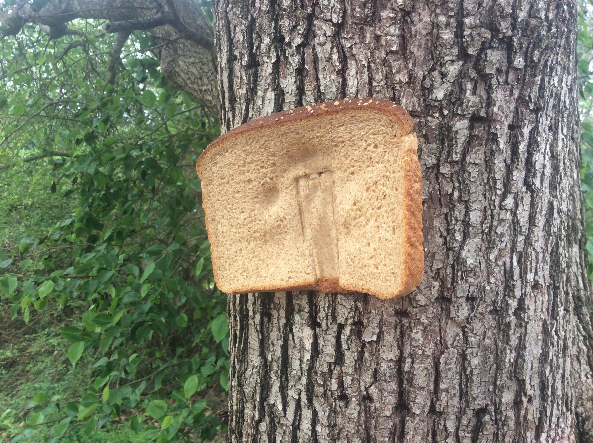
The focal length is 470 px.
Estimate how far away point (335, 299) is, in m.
0.277
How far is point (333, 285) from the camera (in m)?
0.272
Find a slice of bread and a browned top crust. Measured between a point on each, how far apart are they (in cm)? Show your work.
Slice of bread: at (317, 201), depth ≈ 26.9 cm
Browned top crust: at (313, 111), depth ≈ 25.6 cm
Offset in the image plane ≈ 4.8 cm
Depth offset = 26.9 - 25.6 = 1.3 cm
Straight-line distance = sqrt(offset in the image plane^2 + depth offset^2) = sqrt(4.8^2 + 1.3^2) = 5.0 cm
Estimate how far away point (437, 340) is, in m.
0.262
